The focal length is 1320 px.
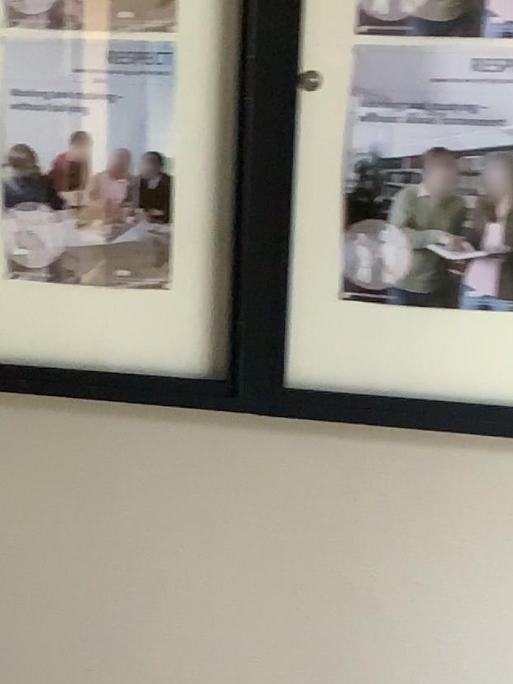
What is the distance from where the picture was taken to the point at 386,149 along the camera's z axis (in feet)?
6.97

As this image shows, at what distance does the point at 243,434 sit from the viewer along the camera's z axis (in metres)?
2.30

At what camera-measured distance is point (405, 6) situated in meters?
2.06

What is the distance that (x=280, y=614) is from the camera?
2.38 meters

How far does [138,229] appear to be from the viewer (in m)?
2.22

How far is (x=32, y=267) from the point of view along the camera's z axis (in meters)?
2.26

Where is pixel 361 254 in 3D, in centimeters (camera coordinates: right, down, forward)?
(17, -14, 218)

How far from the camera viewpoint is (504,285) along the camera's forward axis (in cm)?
216

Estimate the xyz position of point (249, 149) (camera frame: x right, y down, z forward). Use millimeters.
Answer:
(-10, -309, 2108)

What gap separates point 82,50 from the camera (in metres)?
2.15

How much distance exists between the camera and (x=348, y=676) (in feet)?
7.86
